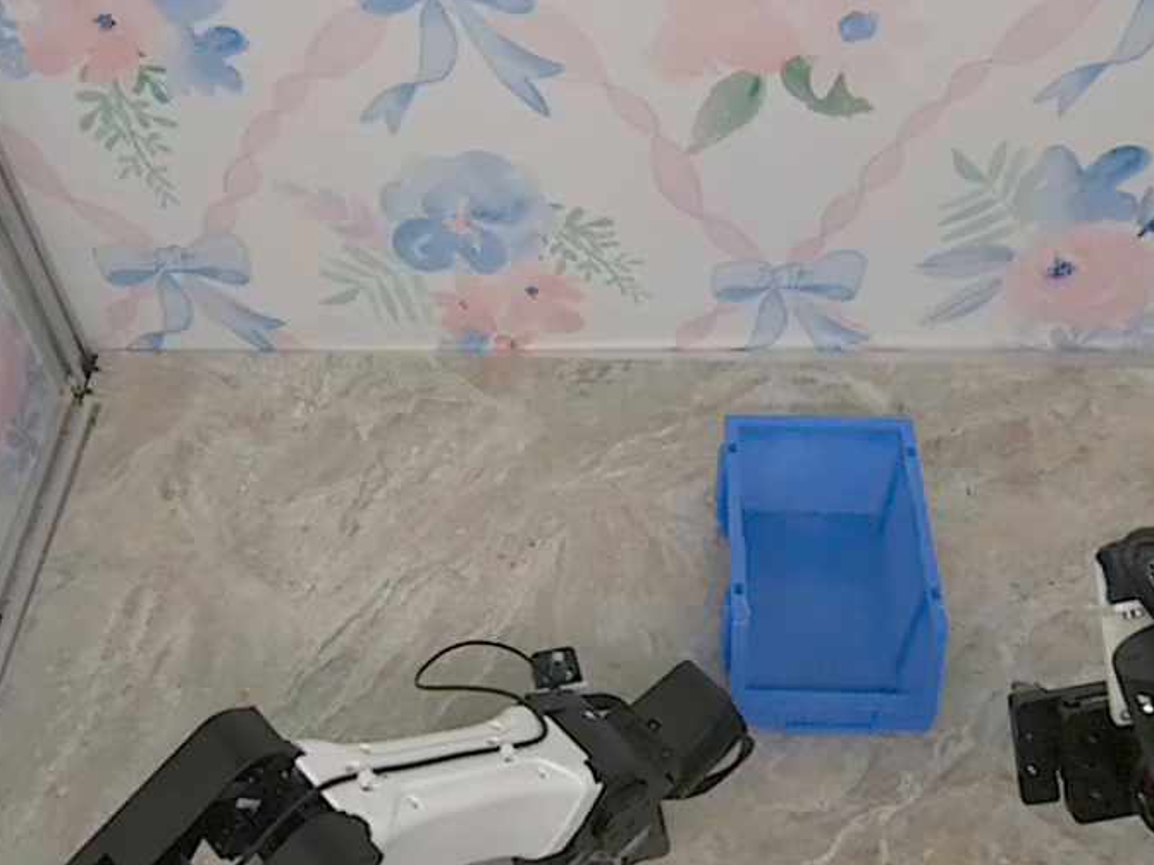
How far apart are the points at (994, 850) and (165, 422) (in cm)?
80.2
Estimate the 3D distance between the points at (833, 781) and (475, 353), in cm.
54.8
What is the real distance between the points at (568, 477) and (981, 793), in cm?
43.6
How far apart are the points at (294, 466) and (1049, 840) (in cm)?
69.5
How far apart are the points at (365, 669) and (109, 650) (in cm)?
20.8
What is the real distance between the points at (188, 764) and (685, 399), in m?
0.754
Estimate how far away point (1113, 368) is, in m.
1.220
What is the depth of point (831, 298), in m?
1.212
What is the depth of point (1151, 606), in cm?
62.1
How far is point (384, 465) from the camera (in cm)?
114.7
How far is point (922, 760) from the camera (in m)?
0.968
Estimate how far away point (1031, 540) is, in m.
1.098
